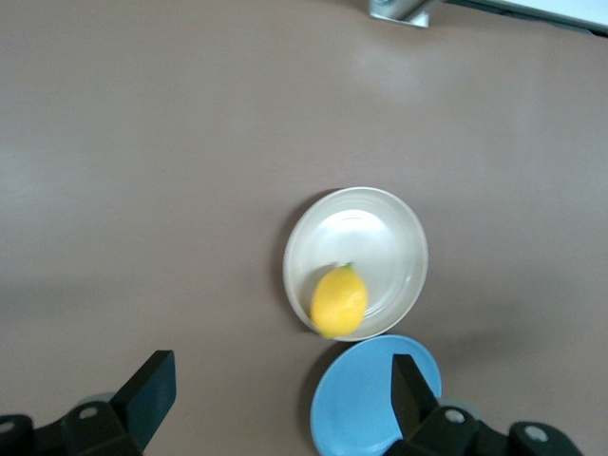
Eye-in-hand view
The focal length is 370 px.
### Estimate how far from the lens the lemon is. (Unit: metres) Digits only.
0.433

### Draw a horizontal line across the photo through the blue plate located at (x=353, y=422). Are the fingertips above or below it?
above

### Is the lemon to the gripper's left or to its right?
right

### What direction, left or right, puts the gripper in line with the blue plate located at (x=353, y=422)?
right

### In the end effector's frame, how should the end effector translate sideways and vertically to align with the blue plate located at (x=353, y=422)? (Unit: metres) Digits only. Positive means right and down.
0.074, 0.226

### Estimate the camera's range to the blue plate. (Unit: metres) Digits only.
0.499

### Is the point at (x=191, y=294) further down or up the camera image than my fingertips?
up

